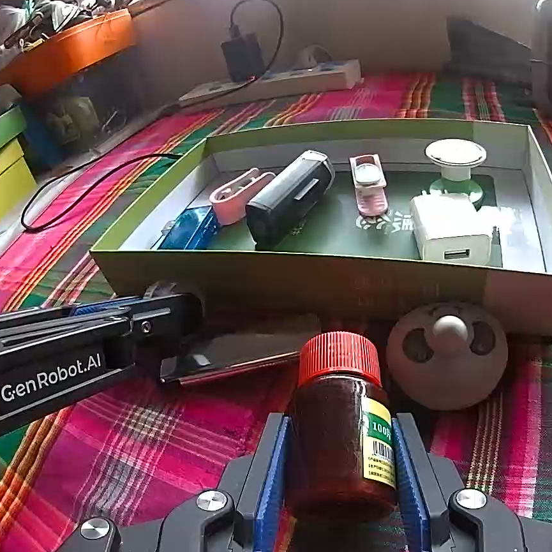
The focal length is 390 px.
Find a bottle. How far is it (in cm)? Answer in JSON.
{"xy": [339, 458], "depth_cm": 9.7}
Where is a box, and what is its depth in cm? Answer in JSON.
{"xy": [336, 268], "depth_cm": 15.3}
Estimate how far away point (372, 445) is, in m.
0.100
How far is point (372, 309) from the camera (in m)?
0.165
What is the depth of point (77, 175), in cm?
42.7
